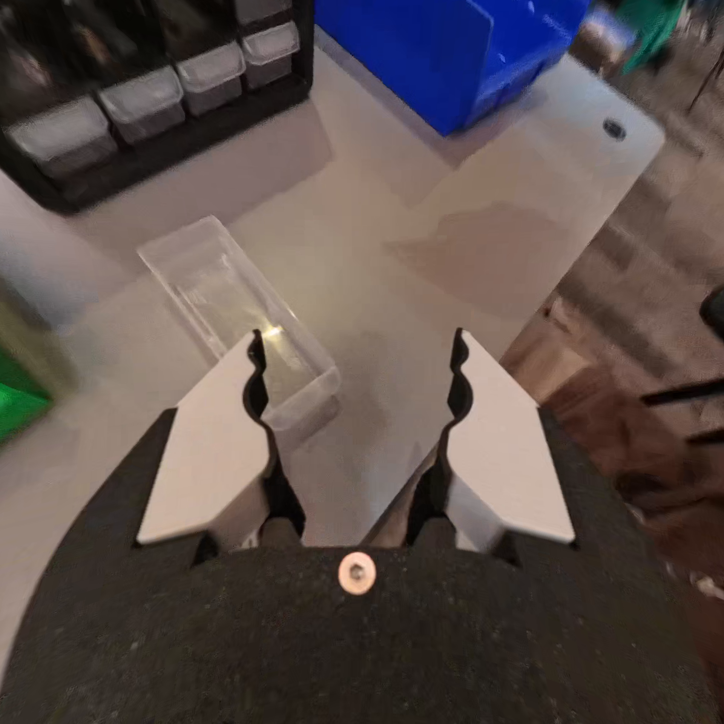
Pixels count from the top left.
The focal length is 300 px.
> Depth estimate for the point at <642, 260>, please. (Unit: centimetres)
126.2 centimetres
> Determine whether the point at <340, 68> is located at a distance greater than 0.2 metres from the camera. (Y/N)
Y
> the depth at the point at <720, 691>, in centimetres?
17.1 centimetres
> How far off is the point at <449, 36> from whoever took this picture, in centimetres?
27.1 centimetres
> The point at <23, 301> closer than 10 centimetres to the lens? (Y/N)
N
